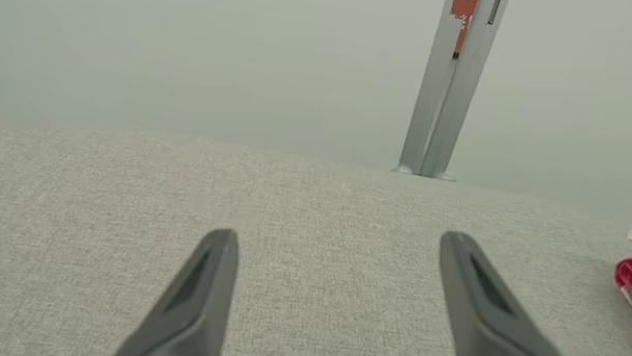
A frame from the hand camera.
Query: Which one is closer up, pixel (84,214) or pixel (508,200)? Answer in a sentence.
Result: For pixel (84,214) versus pixel (508,200), closer to the camera is pixel (84,214).
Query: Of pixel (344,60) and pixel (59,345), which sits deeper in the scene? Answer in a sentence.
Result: Between pixel (344,60) and pixel (59,345), the object deeper in the scene is pixel (344,60).
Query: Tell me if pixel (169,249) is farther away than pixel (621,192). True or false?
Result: false
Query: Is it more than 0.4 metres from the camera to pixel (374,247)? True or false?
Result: false
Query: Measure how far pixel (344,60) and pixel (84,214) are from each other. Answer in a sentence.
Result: The vector from pixel (344,60) to pixel (84,214) has a length of 0.479 metres.
